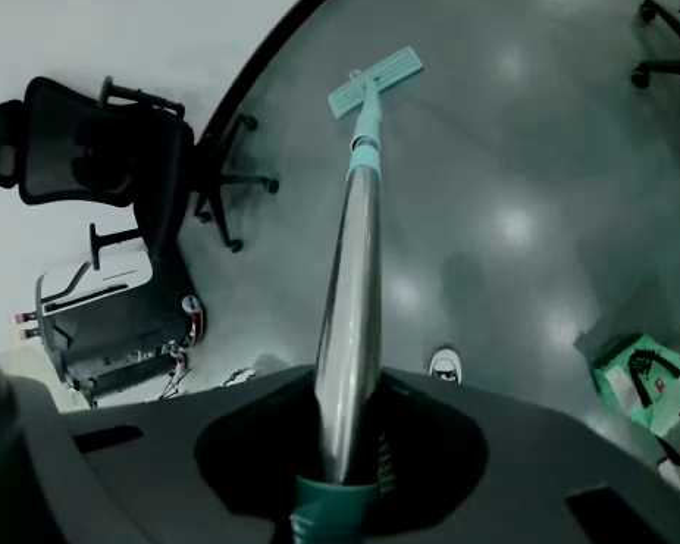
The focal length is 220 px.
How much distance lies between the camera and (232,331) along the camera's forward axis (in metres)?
1.309

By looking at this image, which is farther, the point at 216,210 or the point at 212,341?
the point at 212,341

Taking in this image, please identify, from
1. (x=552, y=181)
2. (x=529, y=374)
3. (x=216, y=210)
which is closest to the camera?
(x=552, y=181)

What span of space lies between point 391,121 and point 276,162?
0.538 m

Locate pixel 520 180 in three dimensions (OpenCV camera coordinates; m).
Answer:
(0.520, -0.256, 0.494)

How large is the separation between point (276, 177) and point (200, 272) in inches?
36.96

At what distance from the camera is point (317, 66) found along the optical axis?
2.402 ft

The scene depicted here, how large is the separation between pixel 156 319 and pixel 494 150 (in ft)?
6.268

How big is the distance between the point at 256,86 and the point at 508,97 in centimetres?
117.4

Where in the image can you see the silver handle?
[350, 302]

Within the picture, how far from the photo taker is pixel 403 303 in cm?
74.3

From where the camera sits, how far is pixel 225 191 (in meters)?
1.142

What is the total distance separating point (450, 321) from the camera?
2.204ft

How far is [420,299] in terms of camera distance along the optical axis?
0.710 m

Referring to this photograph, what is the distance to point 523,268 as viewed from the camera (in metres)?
0.535

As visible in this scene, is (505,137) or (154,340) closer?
(505,137)

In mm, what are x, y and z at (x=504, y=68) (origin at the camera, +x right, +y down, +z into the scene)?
(513, -627, 423)

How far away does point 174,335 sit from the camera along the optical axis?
1333mm
